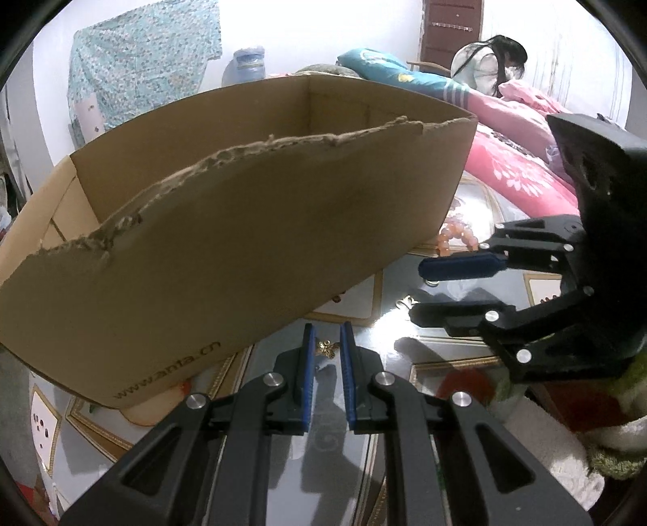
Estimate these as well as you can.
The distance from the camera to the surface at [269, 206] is 0.083 metres.
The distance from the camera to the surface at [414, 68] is 1.603 metres.
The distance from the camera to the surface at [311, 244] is 0.113 metres.
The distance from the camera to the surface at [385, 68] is 0.581 metres.
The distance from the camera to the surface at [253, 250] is 0.093 metres.
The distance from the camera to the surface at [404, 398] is 0.068 metres.
